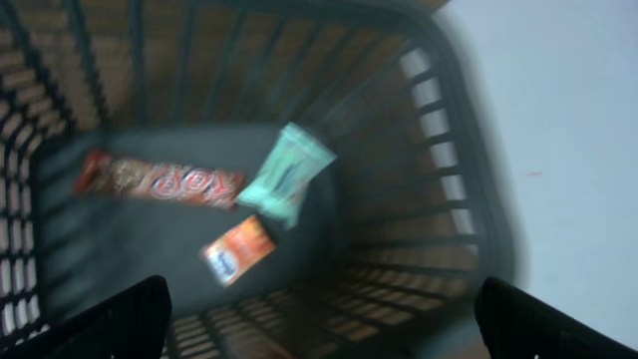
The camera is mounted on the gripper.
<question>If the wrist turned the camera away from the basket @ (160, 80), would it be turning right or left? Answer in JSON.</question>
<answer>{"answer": "right"}</answer>
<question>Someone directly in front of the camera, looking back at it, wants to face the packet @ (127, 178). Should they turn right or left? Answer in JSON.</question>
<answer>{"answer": "right"}</answer>
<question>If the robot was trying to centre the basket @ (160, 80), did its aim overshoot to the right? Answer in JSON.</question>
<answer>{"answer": "yes"}</answer>
